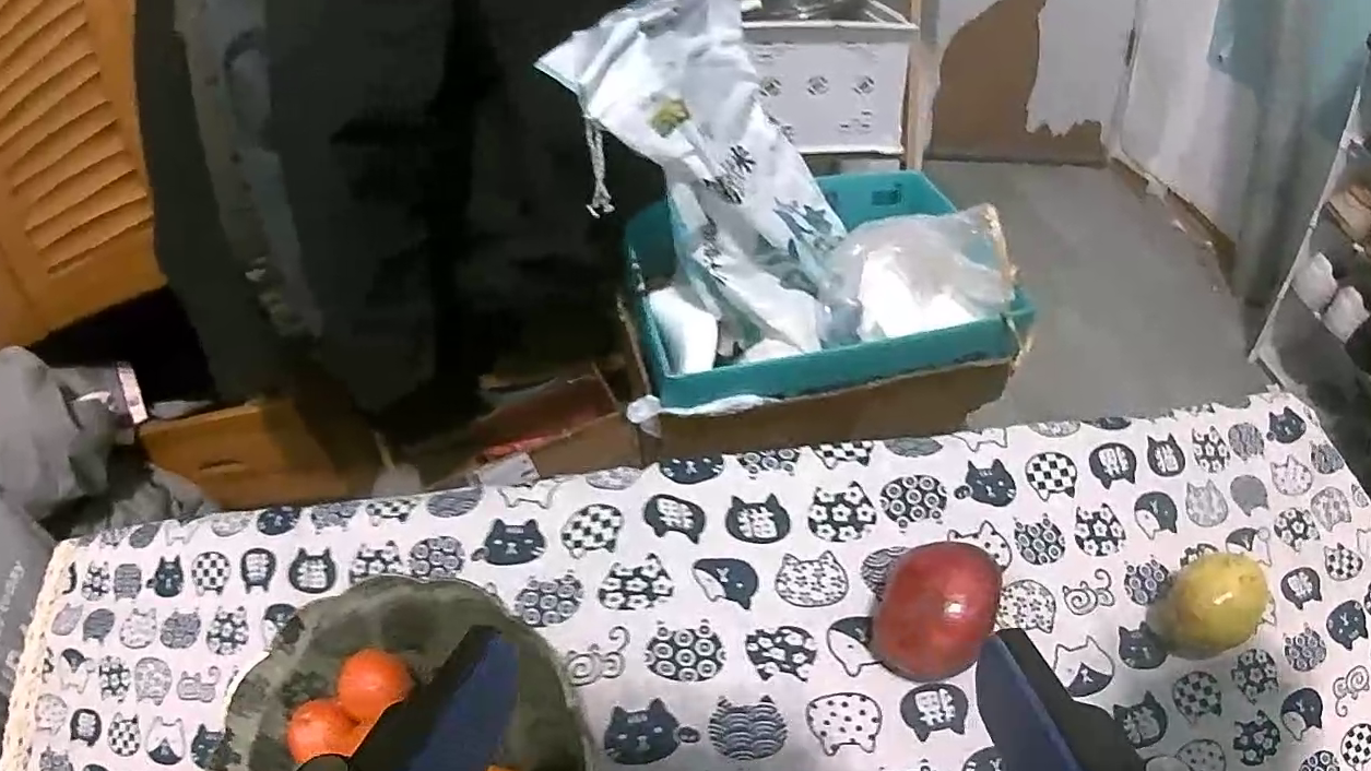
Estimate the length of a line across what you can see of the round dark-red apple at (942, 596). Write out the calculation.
Actual size ≈ 7.3 cm
Opposite edges: (911, 678), (963, 543)
Size in pixels = √((963 - 911)² + (678 - 543)²) = 145 px
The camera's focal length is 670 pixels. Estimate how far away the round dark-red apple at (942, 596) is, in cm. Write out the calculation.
Distance from the camera = focal length × actual size / size in pixels = 670 × 7.3 / 145 = 33.7 cm
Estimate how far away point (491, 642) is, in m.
0.100
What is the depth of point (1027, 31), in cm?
133.5
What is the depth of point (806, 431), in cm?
59.4
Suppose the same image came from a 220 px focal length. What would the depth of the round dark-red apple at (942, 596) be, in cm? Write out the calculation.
Distance from the camera = focal length × actual size / size in pixels = 220 × 7.3 / 145 = 11.1 cm
